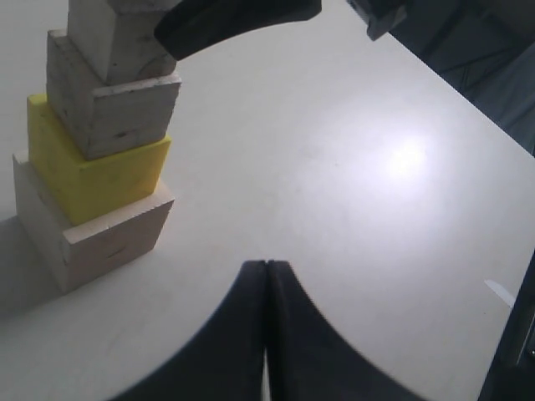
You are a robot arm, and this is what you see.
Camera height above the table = 33.6 centimetres
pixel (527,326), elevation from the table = 2.0 centimetres
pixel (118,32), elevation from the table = 22.1 centimetres
